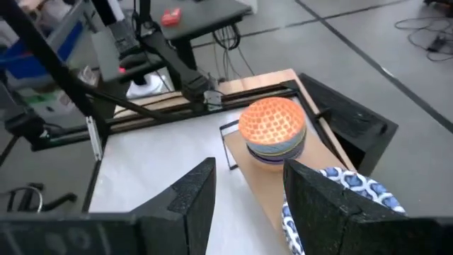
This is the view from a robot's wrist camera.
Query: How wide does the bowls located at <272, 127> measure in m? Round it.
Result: 0.12 m
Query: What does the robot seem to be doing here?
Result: It seems to be reaching toward items on a table, perhaps to handle the bowls.
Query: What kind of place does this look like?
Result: A workshop or robotics lab
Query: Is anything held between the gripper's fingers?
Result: Nothing appears to be held
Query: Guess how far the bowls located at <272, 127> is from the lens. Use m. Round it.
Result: 0.41 m
